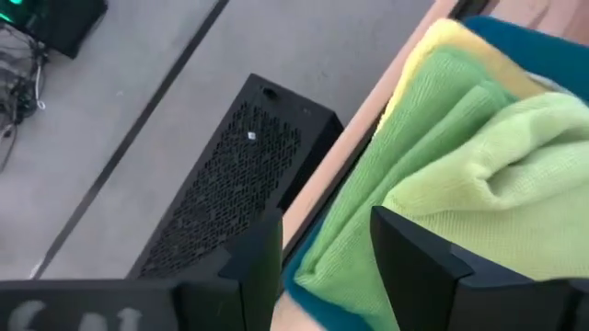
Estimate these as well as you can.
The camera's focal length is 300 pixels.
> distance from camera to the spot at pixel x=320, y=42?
Close to 51.5 in.
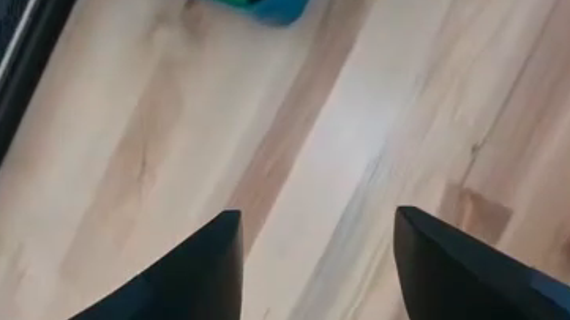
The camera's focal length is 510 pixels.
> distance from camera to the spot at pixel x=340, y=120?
Close to 13.2 in.
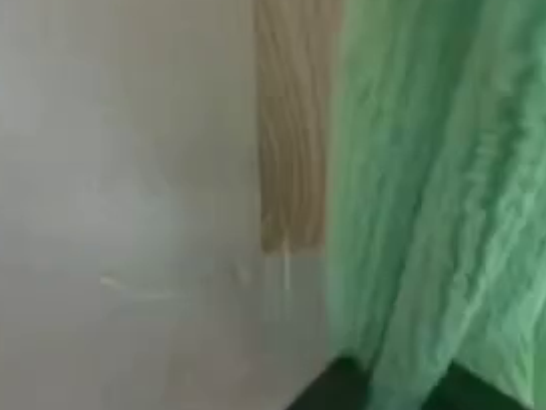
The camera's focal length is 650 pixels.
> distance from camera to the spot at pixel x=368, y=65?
Close to 4.0 in.
